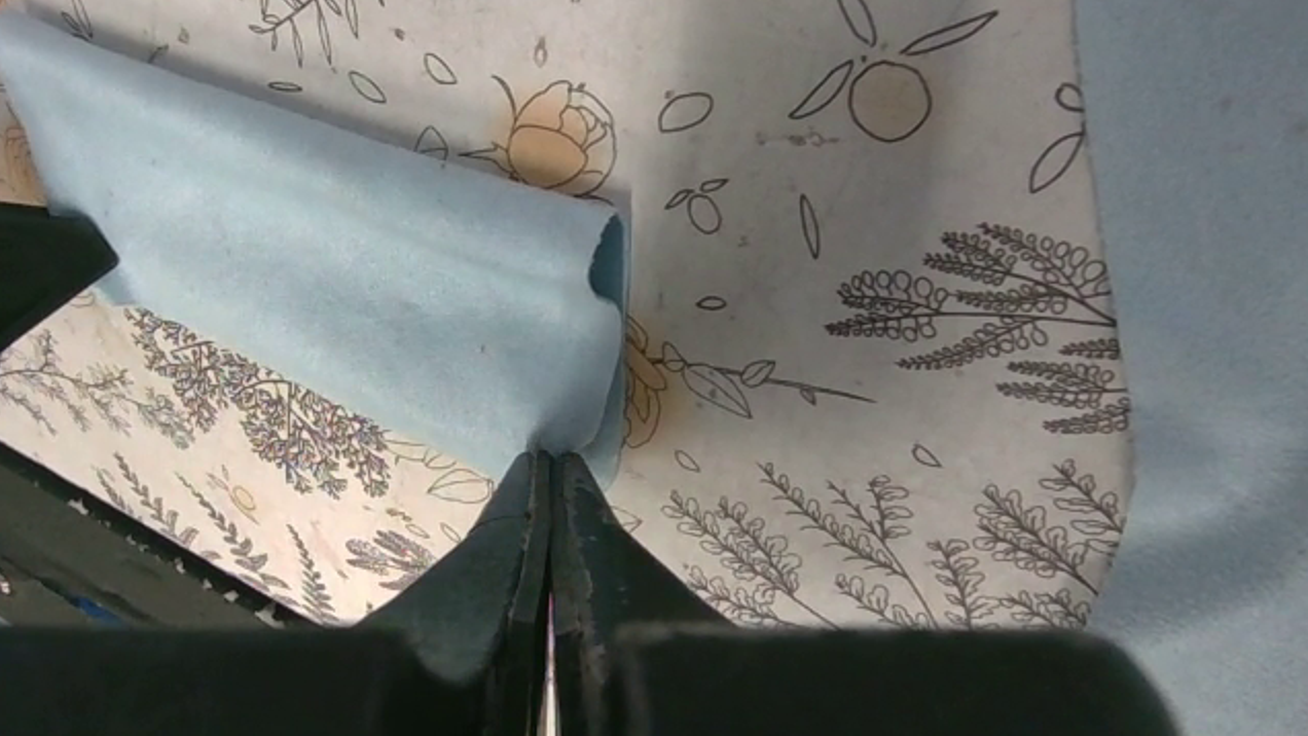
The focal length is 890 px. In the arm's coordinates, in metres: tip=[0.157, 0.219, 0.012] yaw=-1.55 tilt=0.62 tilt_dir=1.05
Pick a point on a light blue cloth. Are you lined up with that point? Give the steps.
Light blue cloth: at (412, 280)
Spot straight below the gripper: (579, 444)
Error right in the image ≈ -0.031 m
Error up in the image ≈ 0.026 m
Image right, in the arm's axes = (cos(yaw), sin(yaw)) = (cos(-1.55), sin(-1.55)) = (0.021, -1.000)
Image up, in the arm's axes = (-sin(yaw), cos(yaw)) = (1.000, 0.021)
Move = error right · image right + error up · image up = -0.031 · (0.021, -1.000) + 0.026 · (1.000, 0.021) = (0.025, 0.032) m
New position = tip + move = (0.157, 0.219) + (0.025, 0.032) = (0.182, 0.251) m
Length of the move = √(0.025² + 0.032²) = 0.041 m
Lined up (within 0.02 m)? 0.041 ≥ 0.02, so no
